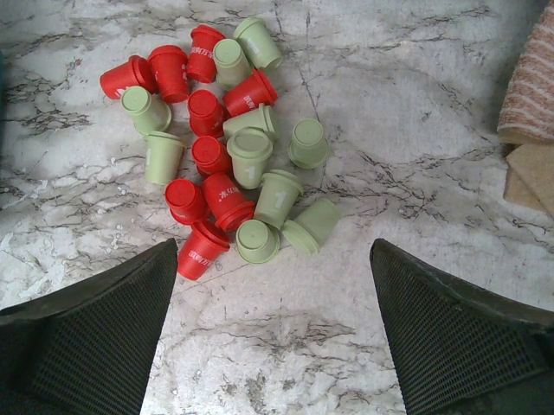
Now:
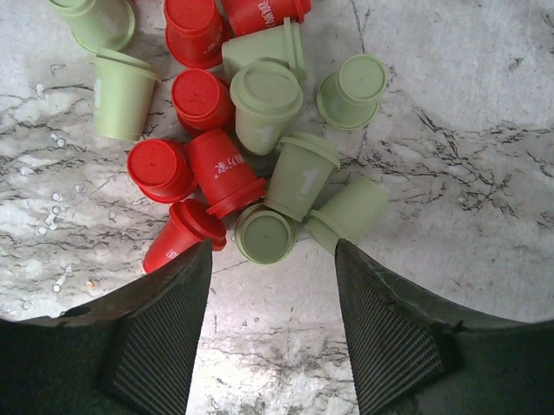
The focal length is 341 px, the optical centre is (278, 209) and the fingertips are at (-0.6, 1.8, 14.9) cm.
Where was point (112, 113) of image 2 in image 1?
[156, 167]
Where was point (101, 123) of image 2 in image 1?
[149, 174]
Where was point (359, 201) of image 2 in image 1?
[318, 212]
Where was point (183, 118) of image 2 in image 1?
[198, 166]
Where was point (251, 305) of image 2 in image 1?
[251, 297]
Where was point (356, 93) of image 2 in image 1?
[305, 141]
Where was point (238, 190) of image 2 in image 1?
[234, 207]
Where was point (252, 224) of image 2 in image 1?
[242, 228]
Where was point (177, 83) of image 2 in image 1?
[194, 145]
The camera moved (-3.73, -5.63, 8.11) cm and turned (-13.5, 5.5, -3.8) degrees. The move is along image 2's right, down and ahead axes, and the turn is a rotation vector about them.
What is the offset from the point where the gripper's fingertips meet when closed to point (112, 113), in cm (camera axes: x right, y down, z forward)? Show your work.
In image 1: (156, 167)
Lens distortion: small
With the camera's turn undone = (156, 167) rotated by (13.5, -5.5, 3.8) degrees = (114, 67)
Parallax in y = 67 - 113 = -46 px
Pixels from centre = 67 - 209 = -142 px
Depth = (focal length × move down - pixels from centre × move ahead) / parallax = (341 × (-5.63) - (-142) × 8.11) / (-46) = (-1919.83 - (-1151.62)) / (-46) = -768.21 / (-46) = 16.7 cm
Right of the camera ≈ -8.3 cm
Down from the camera ≈ -4.7 cm
From the fingertips = (right, down, depth) - fingertips = (-8.3, -4.7, 16.7) - (-0.6, 1.8, 14.9) = (-7.7, -6.5, 1.8) cm
Would the fingertips close on that exact spot? no
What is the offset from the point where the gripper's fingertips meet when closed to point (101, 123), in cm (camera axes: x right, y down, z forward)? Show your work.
In image 1: (149, 174)
Lens distortion: small
With the camera's turn undone = (149, 174) rotated by (13.5, -5.5, 3.8) degrees = (107, 75)
Parallax in y = 75 - 123 = -48 px
Pixels from centre = 75 - 209 = -134 px
Depth = (focal length × move down - pixels from centre × move ahead) / parallax = (341 × (-5.63) - (-134) × 8.11) / (-48) = (-1919.83 - (-1086.74)) / (-48) = -833.09 / (-48) = 17.4 cm
Right of the camera = (x - centre x) × depth / focal length = (101 - 278) × 17.4 / 341 = -9.0 cm
Down from the camera = (y - centre y) × depth / focal length = (123 - 209) × 17.4 / 341 = -4.4 cm
From the fingertips = (right, down, depth) - fingertips = (-9.0, -4.4, 17.4) - (-0.6, 1.8, 14.9) = (-8.4, -6.2, 2.5) cm
Would the fingertips close on that exact spot? no
